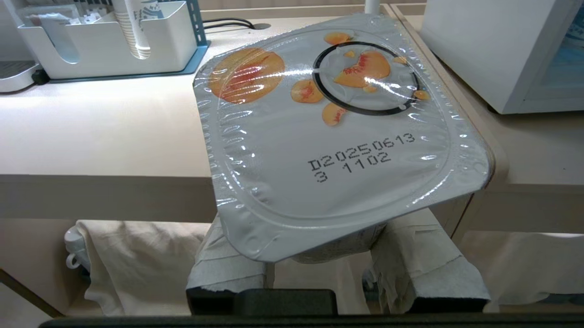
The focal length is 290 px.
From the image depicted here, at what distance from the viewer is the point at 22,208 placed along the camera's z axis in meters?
0.430

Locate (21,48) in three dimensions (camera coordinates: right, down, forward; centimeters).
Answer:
(-55.3, -23.9, 59.9)

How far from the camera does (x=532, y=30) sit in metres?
0.339

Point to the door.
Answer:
(573,50)

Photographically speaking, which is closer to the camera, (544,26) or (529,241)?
(544,26)

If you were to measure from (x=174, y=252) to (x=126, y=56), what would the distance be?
437 millimetres

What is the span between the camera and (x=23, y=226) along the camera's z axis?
0.621 metres

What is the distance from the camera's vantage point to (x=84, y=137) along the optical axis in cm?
43.2

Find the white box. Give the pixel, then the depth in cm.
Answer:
(492, 50), 40.8 cm

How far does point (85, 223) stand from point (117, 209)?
0.388 m

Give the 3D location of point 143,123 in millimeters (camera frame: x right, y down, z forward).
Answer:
(-231, -64, 456)

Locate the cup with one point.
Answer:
(329, 127)

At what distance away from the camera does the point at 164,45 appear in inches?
21.96

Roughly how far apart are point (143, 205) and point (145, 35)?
0.337m

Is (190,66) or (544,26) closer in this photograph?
(544,26)

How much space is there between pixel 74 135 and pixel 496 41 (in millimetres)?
621

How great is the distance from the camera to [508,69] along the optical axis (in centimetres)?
37.9

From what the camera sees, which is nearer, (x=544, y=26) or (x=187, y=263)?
(x=544, y=26)

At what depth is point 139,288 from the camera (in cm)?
73.3

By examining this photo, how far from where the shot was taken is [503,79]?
0.391 m
